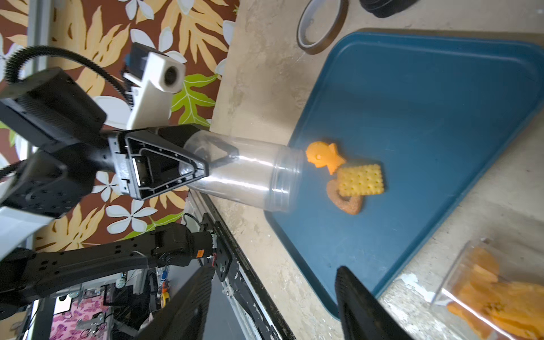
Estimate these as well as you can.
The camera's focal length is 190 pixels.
**Distance and direction, both horizontal and vertical, from the gripper's aim to the tray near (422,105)?
A. left 157 mm, up 54 mm
B. right 157 mm, down 54 mm
C. left 157 mm, down 54 mm
D. right 157 mm, up 54 mm**
D

